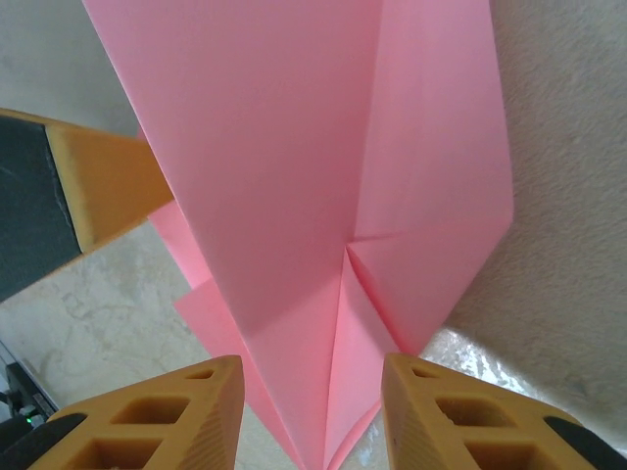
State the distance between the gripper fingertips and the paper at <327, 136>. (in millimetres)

60 millimetres.

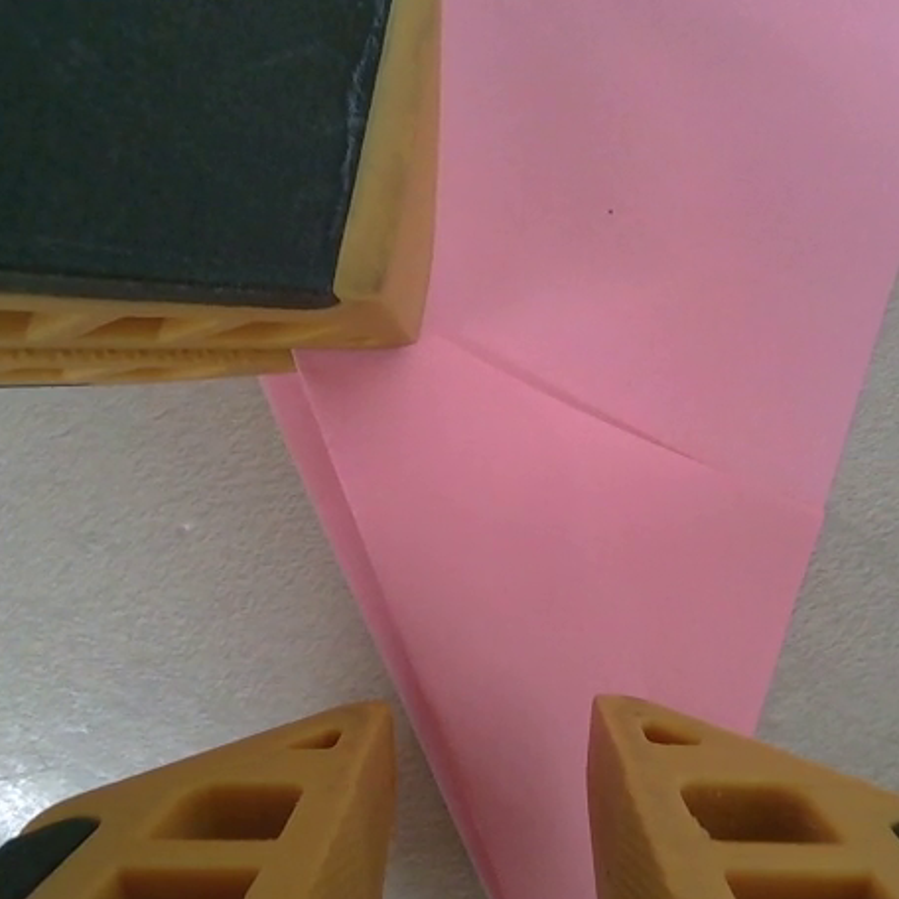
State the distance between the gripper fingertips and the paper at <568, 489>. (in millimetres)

40 millimetres.

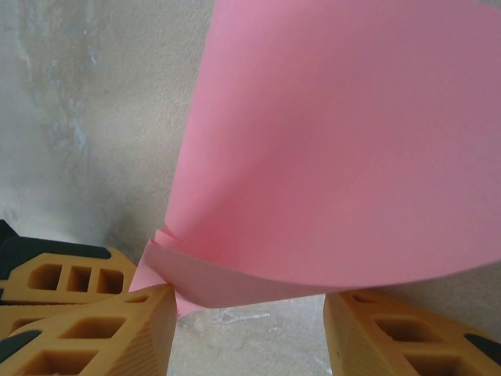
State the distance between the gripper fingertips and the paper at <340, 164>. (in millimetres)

48 millimetres.

